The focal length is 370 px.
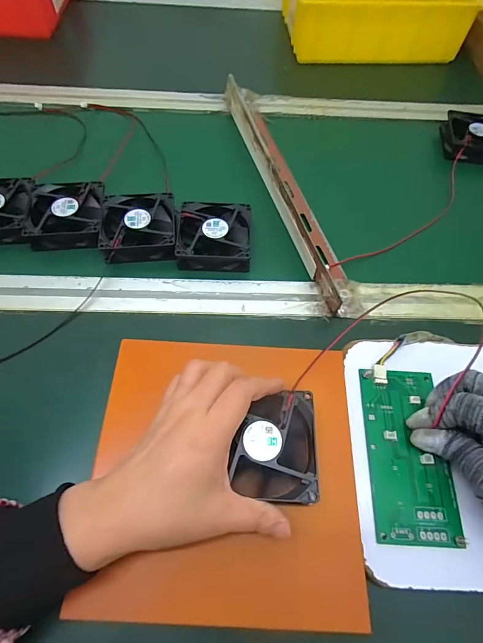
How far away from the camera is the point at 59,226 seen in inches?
15.75

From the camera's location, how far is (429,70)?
26.62 inches

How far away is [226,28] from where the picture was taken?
682mm

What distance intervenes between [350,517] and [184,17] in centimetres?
81.7

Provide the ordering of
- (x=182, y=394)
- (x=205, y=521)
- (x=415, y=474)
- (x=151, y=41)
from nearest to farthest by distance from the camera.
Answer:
(x=205, y=521)
(x=182, y=394)
(x=415, y=474)
(x=151, y=41)

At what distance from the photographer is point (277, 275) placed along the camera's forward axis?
0.540 m

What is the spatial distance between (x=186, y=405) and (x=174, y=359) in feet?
0.310

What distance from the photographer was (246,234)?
417 millimetres

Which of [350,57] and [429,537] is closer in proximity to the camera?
[429,537]

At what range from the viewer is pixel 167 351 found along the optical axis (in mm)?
344

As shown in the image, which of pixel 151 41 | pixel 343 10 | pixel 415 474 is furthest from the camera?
pixel 151 41

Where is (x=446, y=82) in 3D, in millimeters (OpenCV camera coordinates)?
(379, -441, 678)

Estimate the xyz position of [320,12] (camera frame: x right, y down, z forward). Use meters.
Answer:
(0.119, -0.465, 0.553)

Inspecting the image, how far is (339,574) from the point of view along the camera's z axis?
259mm

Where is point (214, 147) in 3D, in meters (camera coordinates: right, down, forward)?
(-0.039, -0.258, 0.544)

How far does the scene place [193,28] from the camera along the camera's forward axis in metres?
0.672

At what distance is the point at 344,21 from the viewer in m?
0.566

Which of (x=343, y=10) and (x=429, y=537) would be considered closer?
(x=429, y=537)

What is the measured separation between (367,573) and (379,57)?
2.362 ft

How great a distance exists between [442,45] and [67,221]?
654mm

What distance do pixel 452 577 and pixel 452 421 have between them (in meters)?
0.108

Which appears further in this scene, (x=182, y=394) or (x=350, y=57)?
(x=350, y=57)

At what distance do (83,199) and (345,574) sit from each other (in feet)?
1.424
